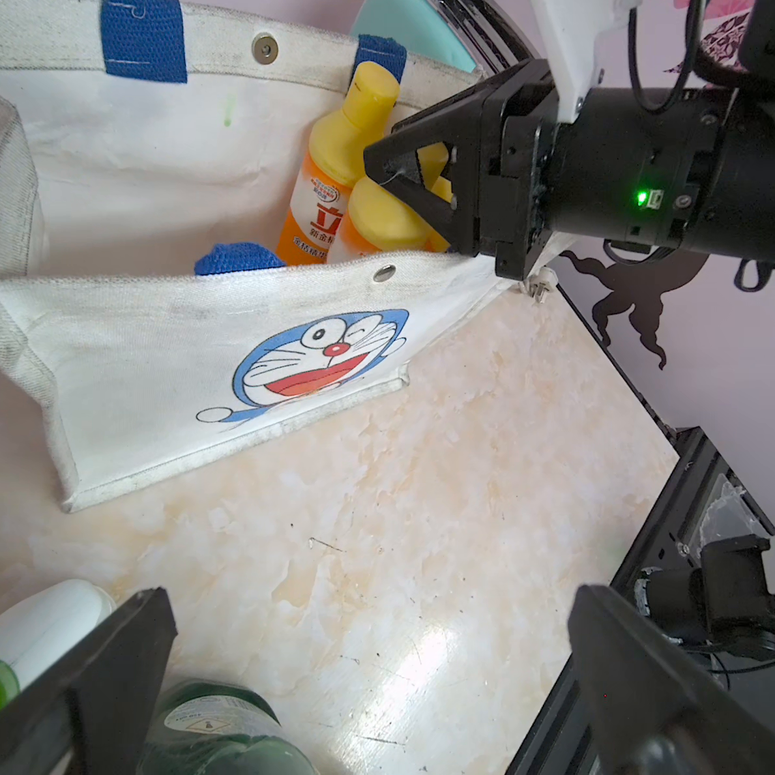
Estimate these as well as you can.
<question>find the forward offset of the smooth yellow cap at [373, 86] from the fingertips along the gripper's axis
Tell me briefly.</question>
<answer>That'd be 23 centimeters.</answer>
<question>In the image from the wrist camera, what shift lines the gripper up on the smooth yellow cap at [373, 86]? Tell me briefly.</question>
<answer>0 centimeters right and 11 centimeters up in the gripper frame.</answer>
